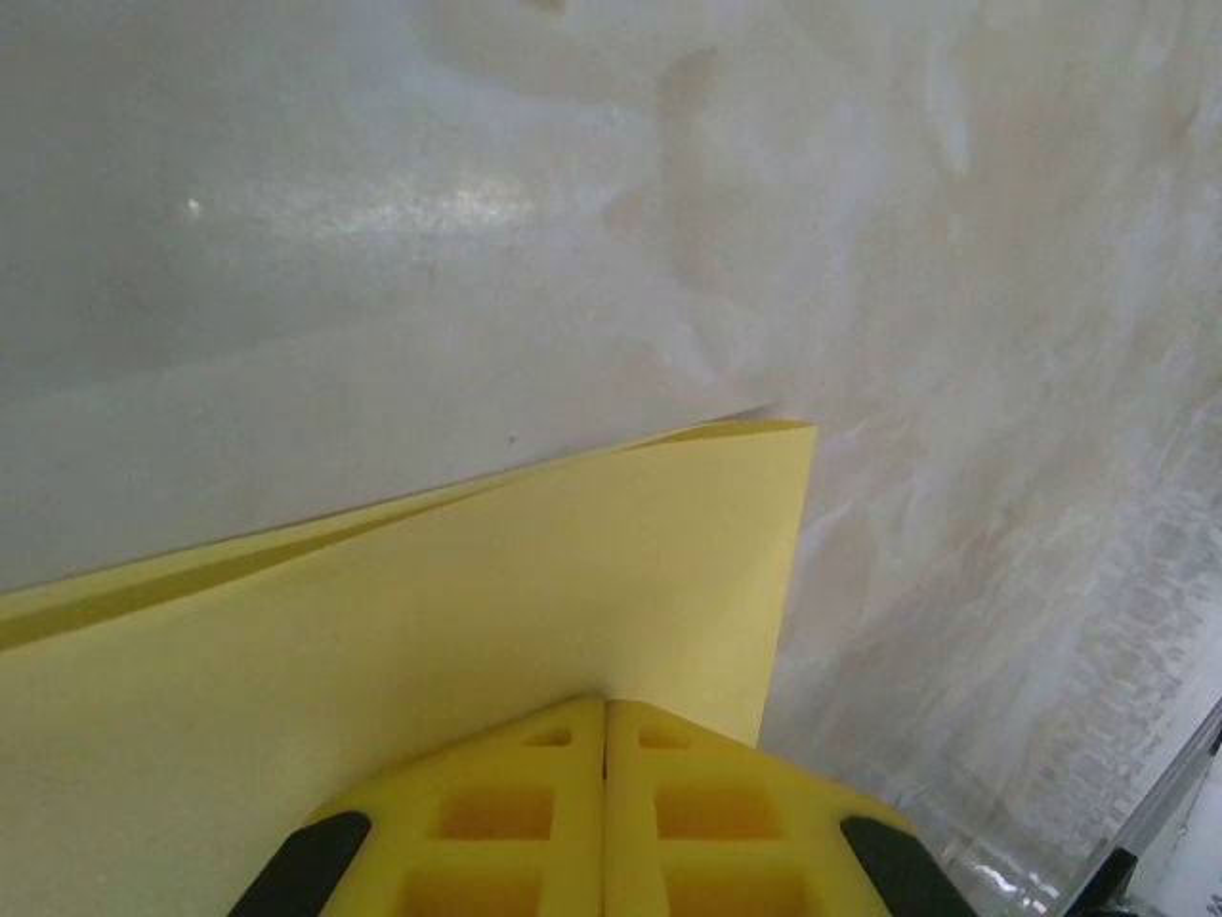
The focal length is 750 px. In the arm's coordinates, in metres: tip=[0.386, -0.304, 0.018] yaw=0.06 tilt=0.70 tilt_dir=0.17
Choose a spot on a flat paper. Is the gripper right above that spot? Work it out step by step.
Flat paper: pixel (478, 612)
Spot straight below the gripper: (596, 732)
Offset right in the picture ~ -0.016 m
Offset up in the picture ~ 0.025 m
Picture right, in the arm's axes = (cos(yaw), sin(yaw)) = (cos(0.06), sin(0.06)) = (0.998, 0.060)
Picture up, in the arm's axes = (-sin(yaw), cos(yaw)) = (-0.060, 0.998)
Move = offset right * picture right + offset up * picture up = -0.016 * (0.998, 0.060) + 0.025 * (-0.060, 0.998) = (-0.017, 0.024) m
Goal = tip + move = (0.386, -0.304) + (-0.017, 0.024) = (0.369, -0.280) m
Length of the move = sqrt((-0.017)**2 + 0.024**2) = 0.029 m
Lined up (within 0.02 m)? 0.029 >= 0.02, so no
